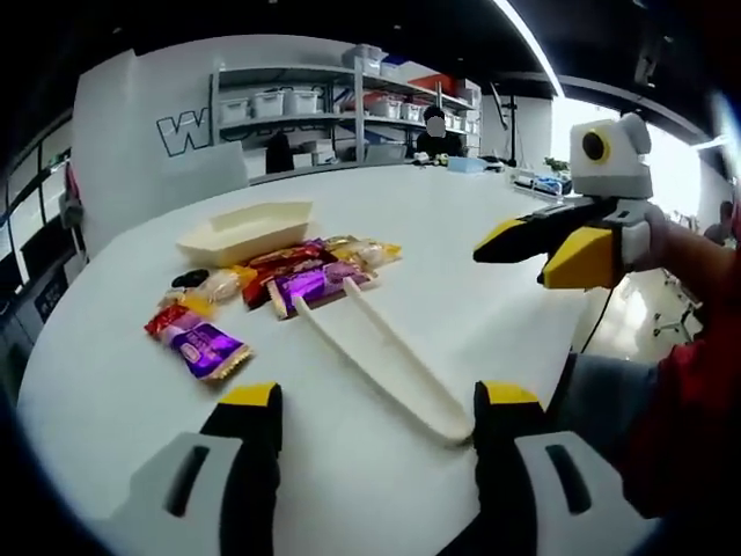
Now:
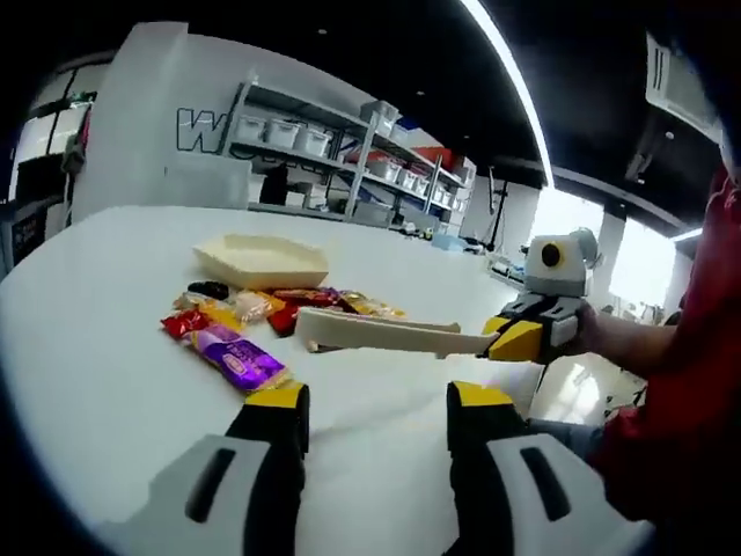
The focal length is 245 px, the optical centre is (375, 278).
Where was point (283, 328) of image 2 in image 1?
[252, 299]
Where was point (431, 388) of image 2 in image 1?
[423, 343]
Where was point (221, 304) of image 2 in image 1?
[196, 291]
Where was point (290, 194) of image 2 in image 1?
[295, 157]
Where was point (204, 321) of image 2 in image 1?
[179, 314]
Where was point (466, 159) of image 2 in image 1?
[467, 81]
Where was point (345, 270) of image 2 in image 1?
[341, 216]
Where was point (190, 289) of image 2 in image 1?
[174, 285]
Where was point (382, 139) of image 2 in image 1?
[374, 80]
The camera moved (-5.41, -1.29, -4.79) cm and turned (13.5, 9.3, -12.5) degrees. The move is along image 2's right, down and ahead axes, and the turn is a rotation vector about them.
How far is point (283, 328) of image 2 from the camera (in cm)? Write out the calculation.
Same point in image 1: (252, 299)
Lens distortion: too large to triangulate
Depth ≈ 21.0 cm
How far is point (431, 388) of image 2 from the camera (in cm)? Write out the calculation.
Same point in image 1: (423, 343)
Lens distortion: too large to triangulate
Depth ≈ 19.2 cm
